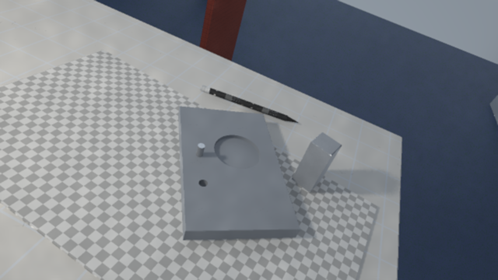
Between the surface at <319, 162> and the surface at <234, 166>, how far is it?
9 centimetres
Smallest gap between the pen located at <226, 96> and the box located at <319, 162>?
9 centimetres
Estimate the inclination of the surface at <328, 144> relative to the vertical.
90°
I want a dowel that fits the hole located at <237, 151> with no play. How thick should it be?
5 centimetres
